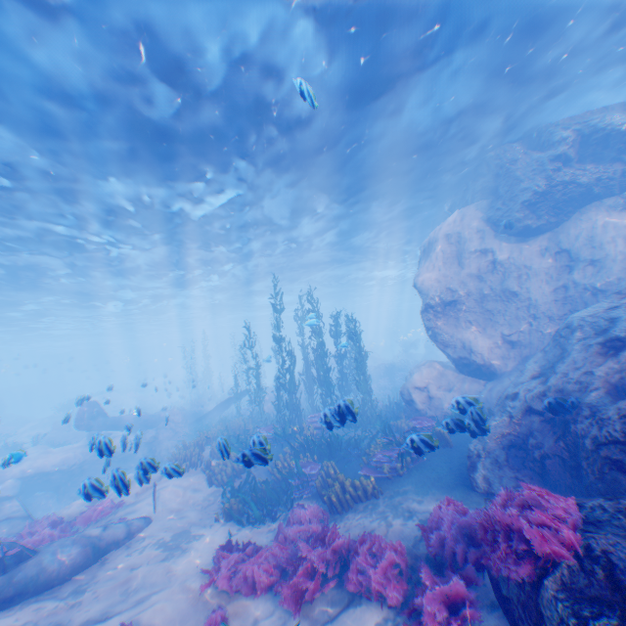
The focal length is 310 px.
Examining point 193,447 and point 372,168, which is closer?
point 193,447

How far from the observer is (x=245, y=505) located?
32.8ft

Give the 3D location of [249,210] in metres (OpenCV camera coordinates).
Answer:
(-3.49, -5.65, 17.30)

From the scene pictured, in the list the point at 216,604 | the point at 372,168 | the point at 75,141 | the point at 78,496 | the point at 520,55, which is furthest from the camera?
the point at 78,496

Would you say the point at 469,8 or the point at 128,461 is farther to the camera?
the point at 128,461

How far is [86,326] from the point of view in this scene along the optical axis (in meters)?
44.3

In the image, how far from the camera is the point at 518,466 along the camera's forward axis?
23.5 feet

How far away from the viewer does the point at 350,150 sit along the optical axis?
1325 centimetres

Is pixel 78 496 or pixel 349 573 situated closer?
pixel 349 573

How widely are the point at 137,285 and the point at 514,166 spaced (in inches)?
1135

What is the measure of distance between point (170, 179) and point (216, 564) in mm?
13651

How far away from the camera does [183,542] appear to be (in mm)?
8633

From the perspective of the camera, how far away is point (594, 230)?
39.3 feet

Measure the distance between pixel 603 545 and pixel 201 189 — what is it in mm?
16204

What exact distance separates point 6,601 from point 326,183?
1714cm

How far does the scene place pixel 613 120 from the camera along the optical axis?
11.5 meters

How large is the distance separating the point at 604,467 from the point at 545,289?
30.4ft

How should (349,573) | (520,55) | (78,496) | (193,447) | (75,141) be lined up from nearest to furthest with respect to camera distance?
(349,573), (520,55), (75,141), (193,447), (78,496)

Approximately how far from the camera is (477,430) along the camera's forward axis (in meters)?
7.18

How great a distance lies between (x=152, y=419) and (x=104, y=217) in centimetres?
1428

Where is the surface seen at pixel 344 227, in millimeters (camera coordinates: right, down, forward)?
(2206, -5939, 21719)

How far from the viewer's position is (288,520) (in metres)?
8.43

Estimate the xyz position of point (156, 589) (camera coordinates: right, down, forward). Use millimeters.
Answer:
(-3450, 6111, 6922)
